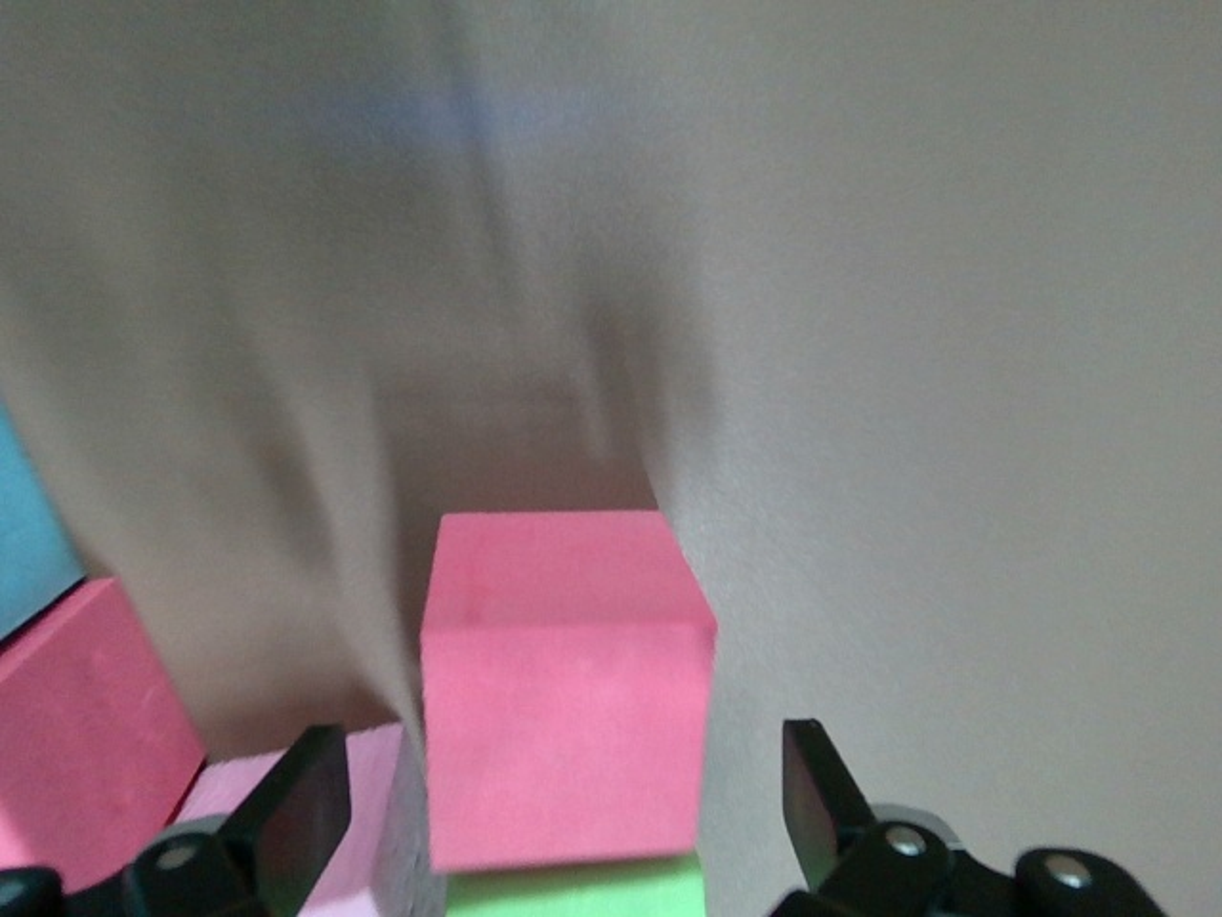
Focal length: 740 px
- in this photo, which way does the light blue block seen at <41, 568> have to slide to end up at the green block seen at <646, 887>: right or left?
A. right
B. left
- A. right
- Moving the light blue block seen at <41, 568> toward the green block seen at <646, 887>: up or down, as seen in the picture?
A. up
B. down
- B. down
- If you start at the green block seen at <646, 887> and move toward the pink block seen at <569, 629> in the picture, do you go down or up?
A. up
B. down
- A. up
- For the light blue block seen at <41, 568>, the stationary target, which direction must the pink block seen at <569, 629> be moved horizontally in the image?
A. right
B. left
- B. left
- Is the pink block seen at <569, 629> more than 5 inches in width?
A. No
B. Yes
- A. No
